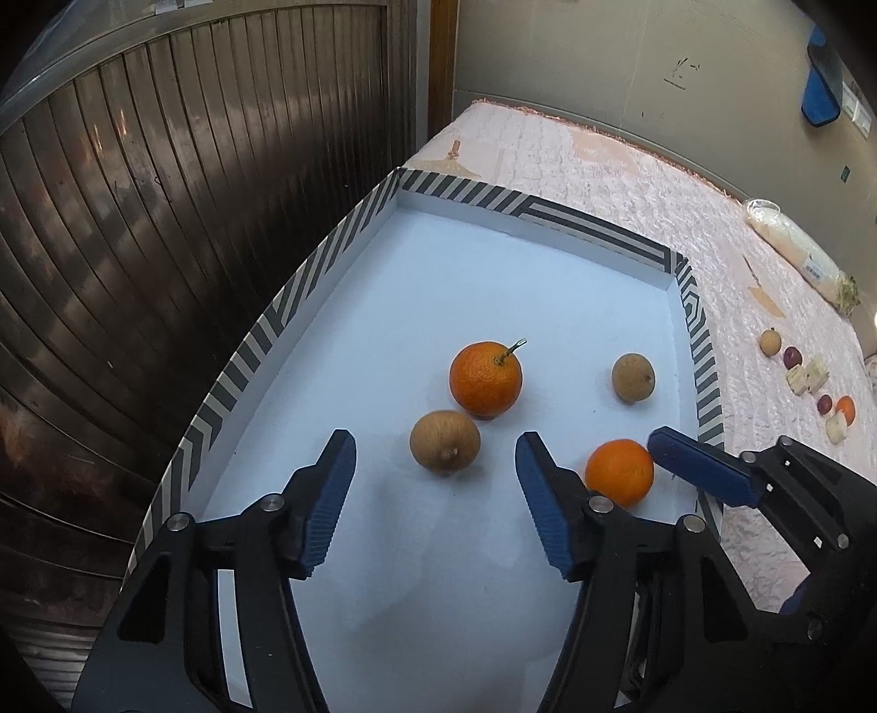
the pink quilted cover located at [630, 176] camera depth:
34 cm.
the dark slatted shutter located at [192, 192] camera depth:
21 cm.
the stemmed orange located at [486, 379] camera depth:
13 cm.
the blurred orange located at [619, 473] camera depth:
11 cm.
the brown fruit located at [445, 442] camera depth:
11 cm.
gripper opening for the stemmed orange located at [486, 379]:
3 cm.
